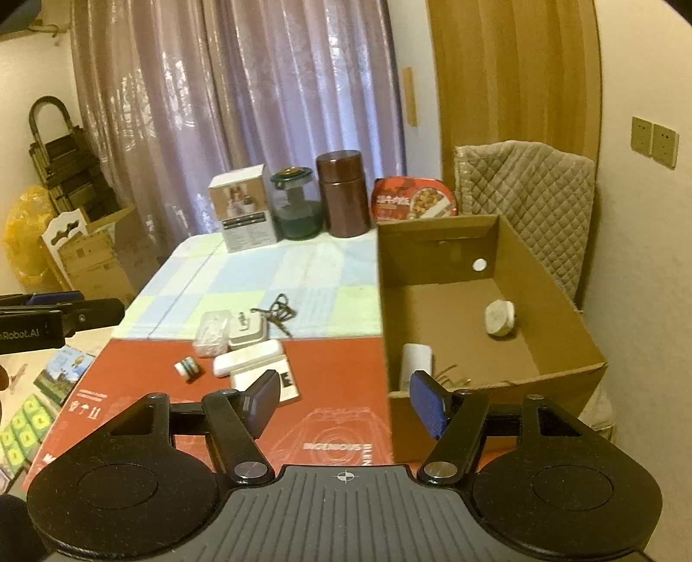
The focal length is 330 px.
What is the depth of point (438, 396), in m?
0.094
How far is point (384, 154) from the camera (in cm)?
149.9
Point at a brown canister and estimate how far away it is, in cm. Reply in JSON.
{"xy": [340, 168], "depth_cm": 66.6}
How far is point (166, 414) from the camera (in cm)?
7.4
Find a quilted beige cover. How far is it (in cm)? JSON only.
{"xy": [534, 184], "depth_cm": 67.8}
